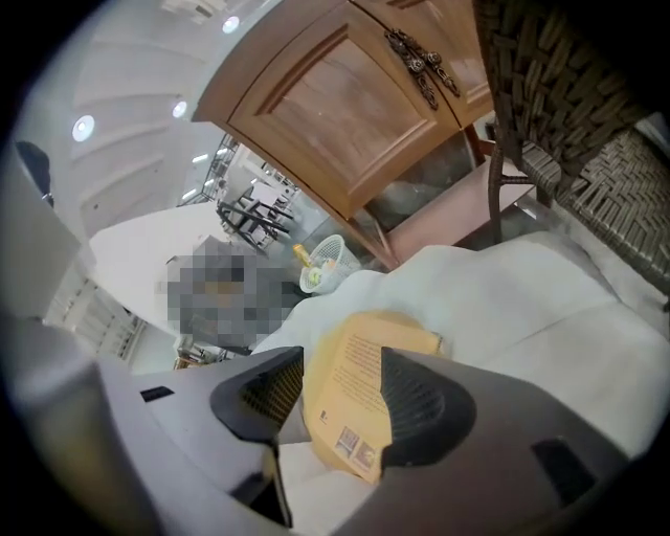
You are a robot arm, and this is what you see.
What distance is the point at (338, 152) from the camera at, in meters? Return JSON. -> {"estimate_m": 0.232}
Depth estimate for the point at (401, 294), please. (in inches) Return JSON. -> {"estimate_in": 12.9}
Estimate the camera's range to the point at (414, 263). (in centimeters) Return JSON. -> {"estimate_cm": 34.6}
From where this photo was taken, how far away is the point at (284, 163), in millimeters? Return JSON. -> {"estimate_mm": 241}
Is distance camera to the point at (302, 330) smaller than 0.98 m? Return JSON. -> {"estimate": true}
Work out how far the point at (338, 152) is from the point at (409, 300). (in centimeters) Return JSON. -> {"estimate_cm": 30.6}
